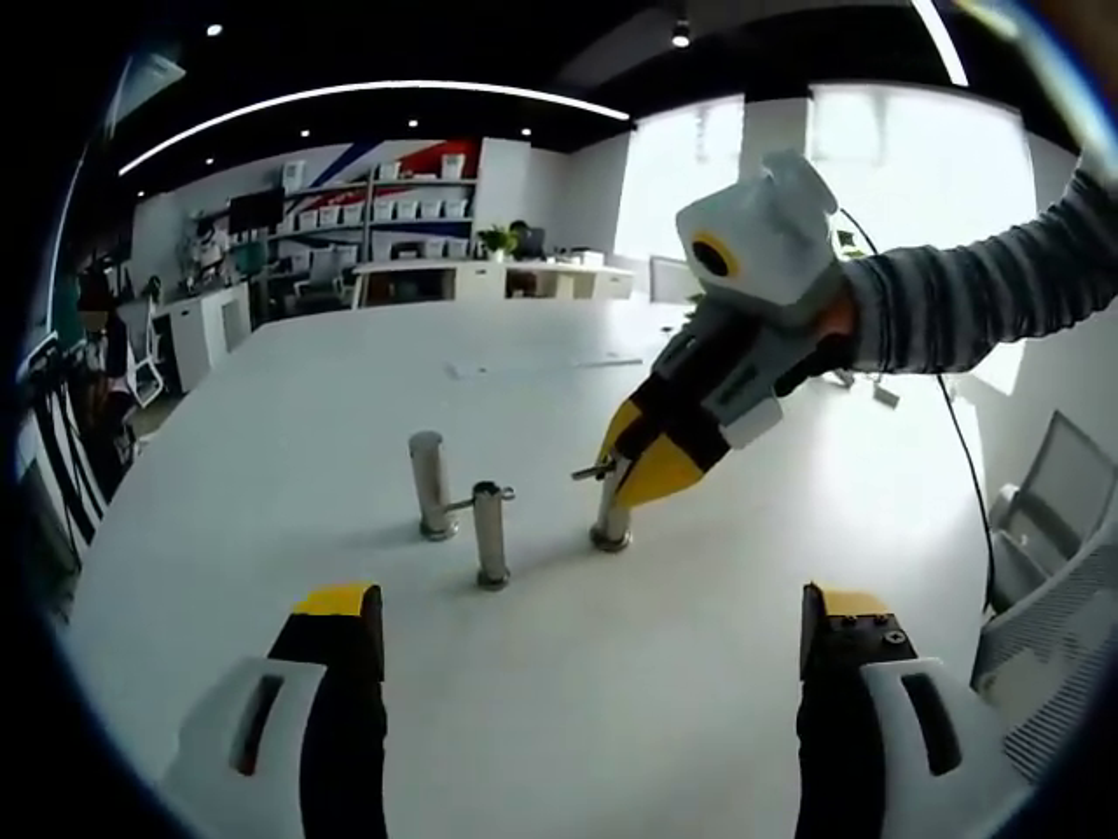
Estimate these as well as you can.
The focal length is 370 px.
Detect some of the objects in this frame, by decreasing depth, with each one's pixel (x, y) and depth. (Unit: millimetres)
- white storage bin: [432, 249], 4112 mm
- white storage bin: [428, 208], 3860 mm
- white storage bin: [453, 165], 3735 mm
- white storage bin: [390, 170], 3394 mm
- white storage bin: [327, 215], 3249 mm
- green potted plant: [498, 242], 2883 mm
- gray mesh office chair: [671, 280], 1611 mm

